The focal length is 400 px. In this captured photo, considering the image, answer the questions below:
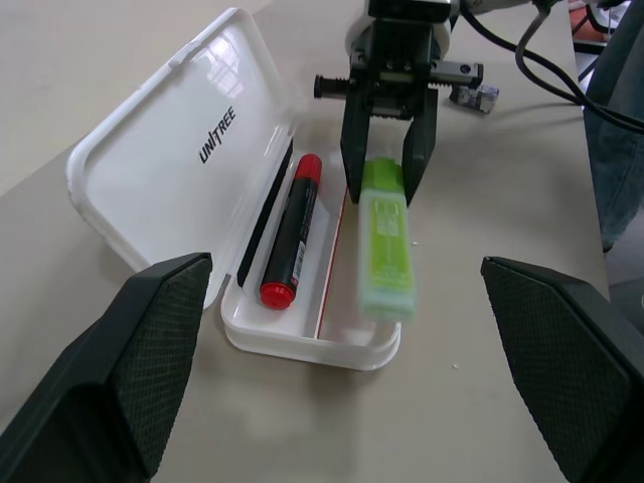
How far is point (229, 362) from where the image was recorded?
191mm

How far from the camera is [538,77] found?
36.7cm

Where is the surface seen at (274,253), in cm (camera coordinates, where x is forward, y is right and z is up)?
(21.8, -2.6, -0.5)

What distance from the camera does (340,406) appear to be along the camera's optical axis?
176mm

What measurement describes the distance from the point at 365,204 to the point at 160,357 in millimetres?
152

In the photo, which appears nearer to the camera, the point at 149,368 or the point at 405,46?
the point at 149,368

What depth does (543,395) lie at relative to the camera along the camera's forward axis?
0.247 feet

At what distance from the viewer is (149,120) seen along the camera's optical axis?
0.596ft

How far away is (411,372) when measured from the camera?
0.602 feet

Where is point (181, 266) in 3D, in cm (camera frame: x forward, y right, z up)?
(8.7, -3.1, -0.5)

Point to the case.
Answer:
(182, 151)

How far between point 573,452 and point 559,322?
0.02 metres

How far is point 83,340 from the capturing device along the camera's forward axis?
0.06 metres

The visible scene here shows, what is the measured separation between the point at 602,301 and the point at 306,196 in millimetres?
194

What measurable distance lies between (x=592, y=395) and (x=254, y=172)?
239mm

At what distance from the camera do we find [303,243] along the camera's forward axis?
0.746 feet

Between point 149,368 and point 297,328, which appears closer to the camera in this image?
point 149,368
